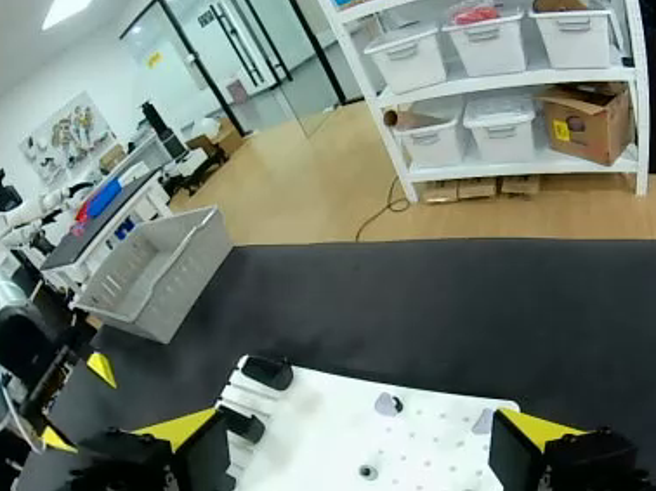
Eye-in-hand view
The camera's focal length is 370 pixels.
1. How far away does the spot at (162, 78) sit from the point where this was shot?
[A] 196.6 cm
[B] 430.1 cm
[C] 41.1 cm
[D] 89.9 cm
[B]
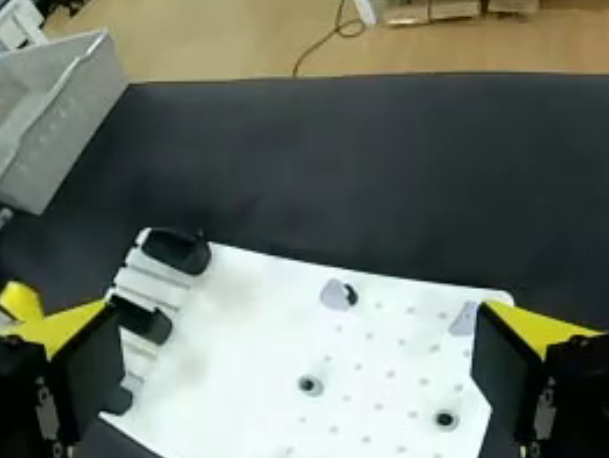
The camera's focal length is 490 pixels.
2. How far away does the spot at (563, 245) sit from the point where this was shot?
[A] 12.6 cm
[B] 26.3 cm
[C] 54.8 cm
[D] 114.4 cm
[B]
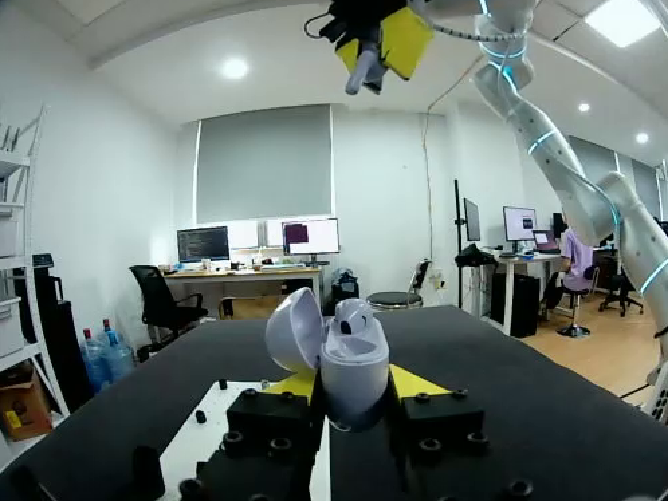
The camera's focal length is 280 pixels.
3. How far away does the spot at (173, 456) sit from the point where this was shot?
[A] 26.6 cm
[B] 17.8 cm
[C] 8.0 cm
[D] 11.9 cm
[B]
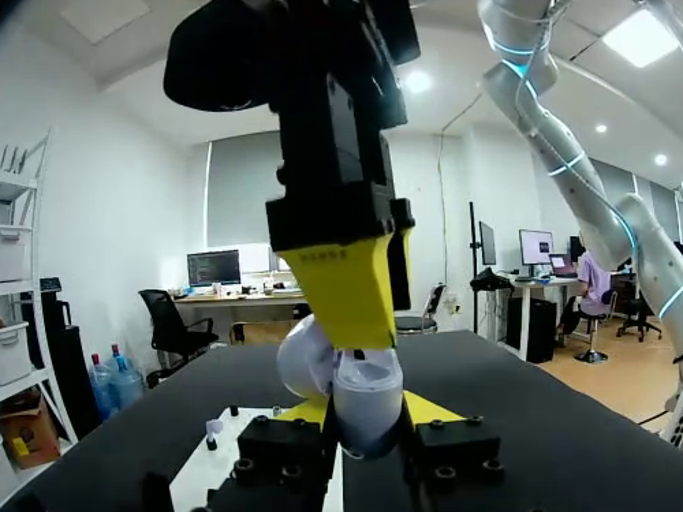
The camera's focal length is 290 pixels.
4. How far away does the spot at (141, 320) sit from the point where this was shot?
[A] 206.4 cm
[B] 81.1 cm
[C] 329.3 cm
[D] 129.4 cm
[A]
